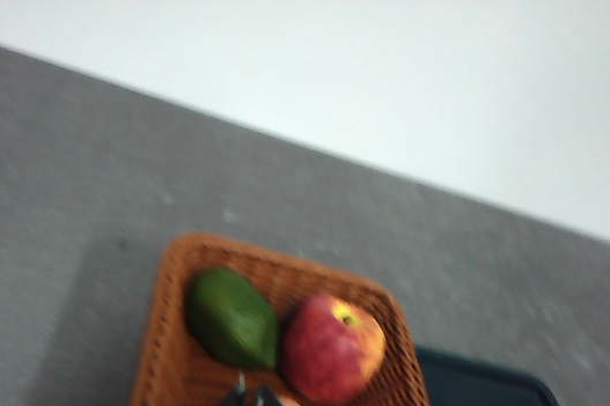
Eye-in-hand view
Please report the distance between the lens and the apple at (333, 347). Measure in centimeters. Leave out the unit.

35.4

What's the z-distance of the green fruit at (233, 320) from the camera, in centimeters? Leave out the unit.

36.3

Q: distance between the apple at (333, 347) and the green fruit at (233, 320), in centimeters? Leave out the unit.

7.1

Set the gripper width for the apple at (333, 347): how wide is it, in centimeters? Leave out the unit.

6.7

What width must the gripper clear to close on the green fruit at (233, 320), in centimeters? Leave out the unit.

6.6

